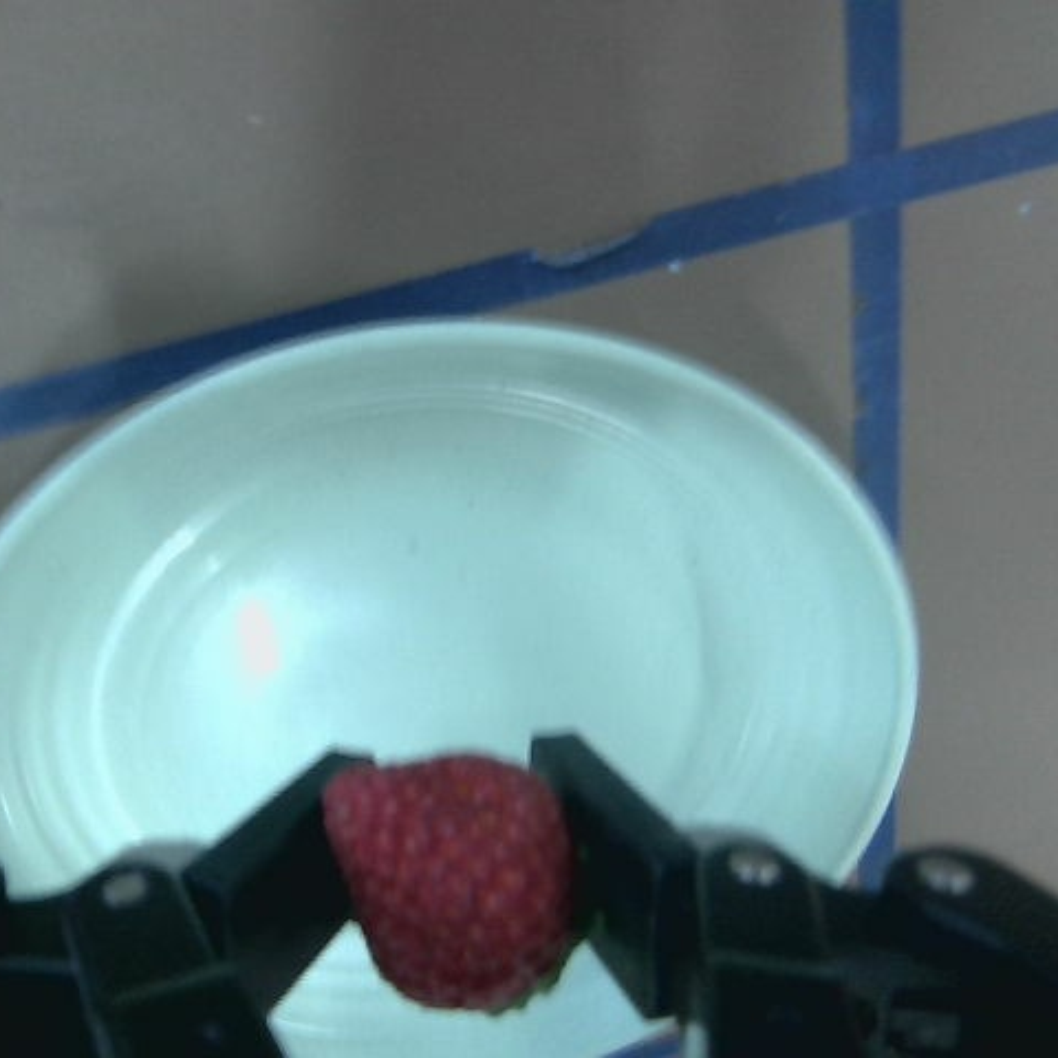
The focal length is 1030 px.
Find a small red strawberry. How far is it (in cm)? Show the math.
Pixel: (452, 847)
Edge pixels: (448, 757), (448, 1006)
Size in the image = 1006 - 757 = 249 px
Actual size ≈ 2.9 cm
Depth = focal length × actual size / size in the image = 1030 × 2.9 / 249 = 12.0 cm
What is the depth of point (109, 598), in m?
0.193
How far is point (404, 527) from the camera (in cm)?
19.9
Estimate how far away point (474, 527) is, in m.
0.201
